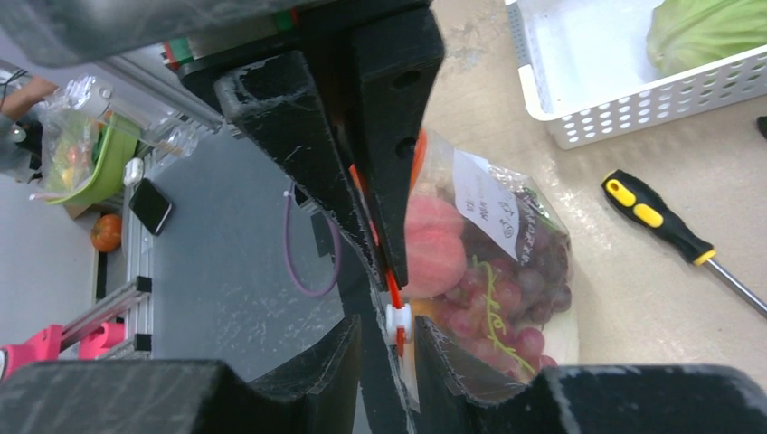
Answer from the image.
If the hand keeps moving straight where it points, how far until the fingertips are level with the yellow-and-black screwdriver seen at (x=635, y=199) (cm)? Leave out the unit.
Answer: 17
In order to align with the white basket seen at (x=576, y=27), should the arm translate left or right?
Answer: right
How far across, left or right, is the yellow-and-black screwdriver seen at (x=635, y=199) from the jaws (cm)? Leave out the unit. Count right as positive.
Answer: 21
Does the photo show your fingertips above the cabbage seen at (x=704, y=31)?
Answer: no
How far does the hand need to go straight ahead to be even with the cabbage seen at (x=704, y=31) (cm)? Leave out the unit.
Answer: 23
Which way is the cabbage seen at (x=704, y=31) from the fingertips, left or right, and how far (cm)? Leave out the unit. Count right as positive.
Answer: 24
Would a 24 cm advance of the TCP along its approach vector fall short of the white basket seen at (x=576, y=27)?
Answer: yes
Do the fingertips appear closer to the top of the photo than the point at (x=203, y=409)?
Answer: yes
